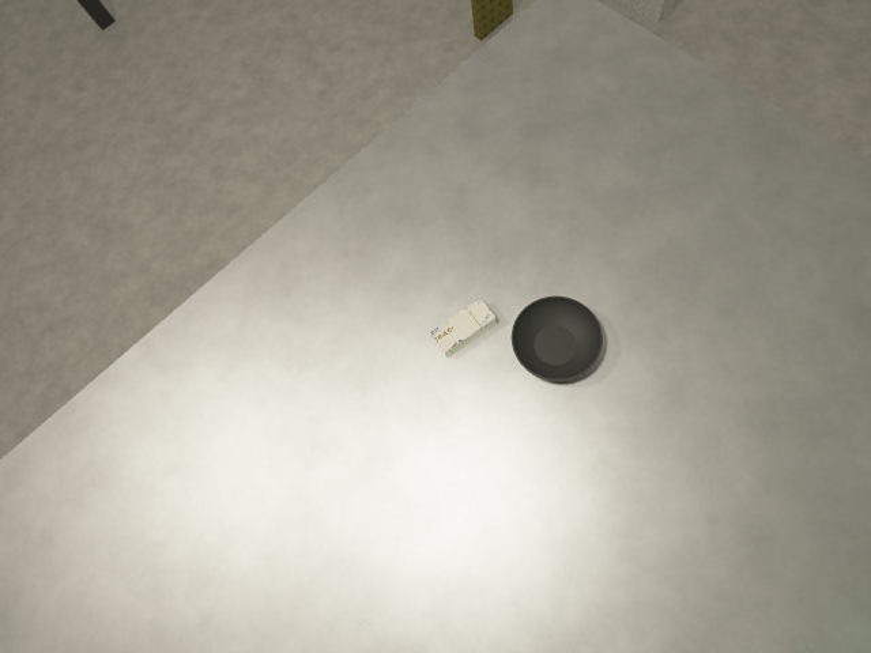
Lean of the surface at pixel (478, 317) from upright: 89 deg
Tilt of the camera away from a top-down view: 22 deg
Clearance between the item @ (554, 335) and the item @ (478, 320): 2 centimetres
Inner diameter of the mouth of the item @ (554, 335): 9 centimetres
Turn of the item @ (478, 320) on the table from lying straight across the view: 34 deg
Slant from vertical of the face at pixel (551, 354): 90 deg
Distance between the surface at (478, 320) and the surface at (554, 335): 8 centimetres
